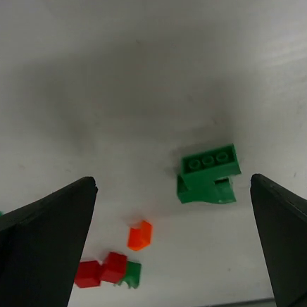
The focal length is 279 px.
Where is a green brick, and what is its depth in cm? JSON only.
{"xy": [210, 174], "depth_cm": 15.4}
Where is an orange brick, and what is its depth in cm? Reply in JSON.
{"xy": [138, 234], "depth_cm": 20.4}
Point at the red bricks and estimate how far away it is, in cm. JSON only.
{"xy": [103, 267], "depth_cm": 23.1}
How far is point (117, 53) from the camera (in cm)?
12.5
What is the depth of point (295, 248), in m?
0.090
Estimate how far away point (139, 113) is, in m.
0.146
